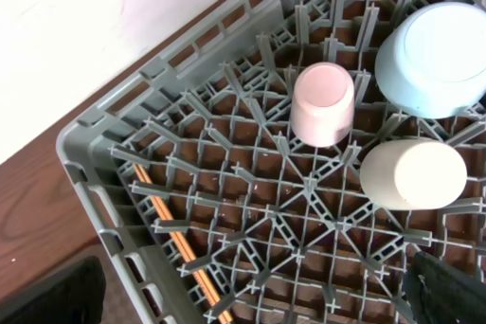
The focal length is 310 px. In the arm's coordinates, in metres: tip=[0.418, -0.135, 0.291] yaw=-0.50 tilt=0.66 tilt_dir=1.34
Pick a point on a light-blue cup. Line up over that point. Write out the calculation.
Light-blue cup: at (439, 61)
Going straight down, the gripper lands at: (299, 246)
Gap right in the picture ≈ 0.143 m
Gap up in the picture ≈ 0.177 m
Picture right, in the arm's axes = (cos(yaw), sin(yaw)) = (cos(-0.50), sin(-0.50)) = (0.878, -0.479)
Picture up, in the arm's axes = (-sin(yaw), cos(yaw)) = (0.479, 0.878)
Move = gap right * picture right + gap up * picture up = 0.143 * (0.878, -0.479) + 0.177 * (0.479, 0.878) = (0.210, 0.087) m
Target = tip + move = (0.418, -0.135) + (0.210, 0.087) = (0.628, -0.048) m
Distance to move = sqrt(0.210^2 + 0.087^2) = 0.227 m
Lined up to begin with (within 0.02 m)? 0.227 >= 0.02, so no
